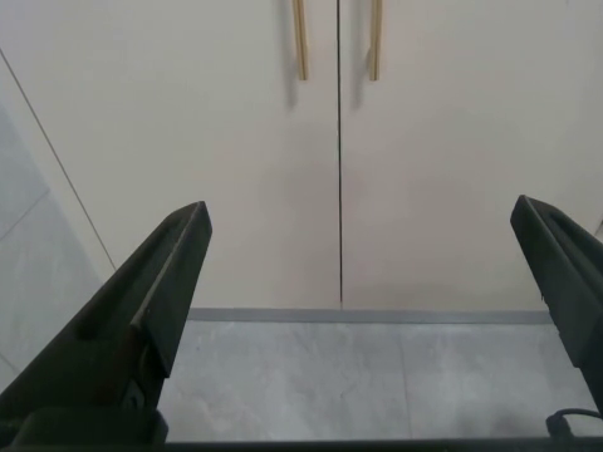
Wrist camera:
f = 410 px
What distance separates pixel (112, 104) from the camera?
about 53.6 centimeters
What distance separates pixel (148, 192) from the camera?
about 61.8 centimeters
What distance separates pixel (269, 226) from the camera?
about 64.6 centimeters
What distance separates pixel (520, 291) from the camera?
about 70.0 centimeters
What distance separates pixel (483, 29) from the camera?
about 43.9 centimeters
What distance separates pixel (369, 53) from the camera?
about 44.2 centimeters
